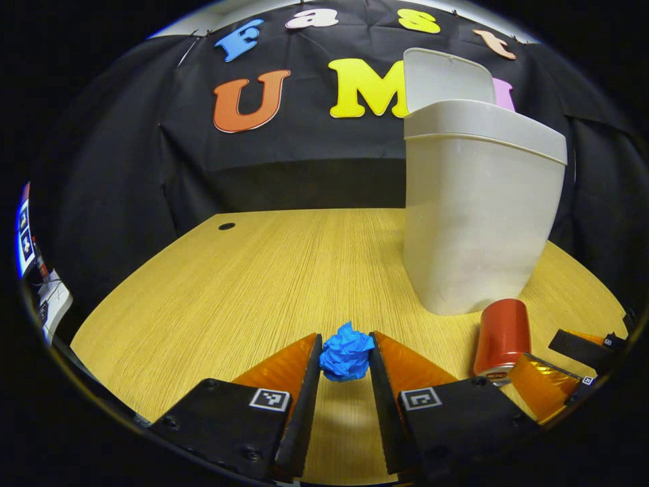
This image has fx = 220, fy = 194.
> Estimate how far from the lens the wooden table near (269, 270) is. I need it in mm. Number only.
367
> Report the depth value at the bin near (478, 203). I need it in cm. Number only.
15.6
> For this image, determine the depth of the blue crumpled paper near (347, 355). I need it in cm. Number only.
11.4
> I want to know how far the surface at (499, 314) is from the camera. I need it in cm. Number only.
15.9
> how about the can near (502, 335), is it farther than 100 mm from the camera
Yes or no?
Yes
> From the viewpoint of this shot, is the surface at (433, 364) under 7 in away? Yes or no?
Yes
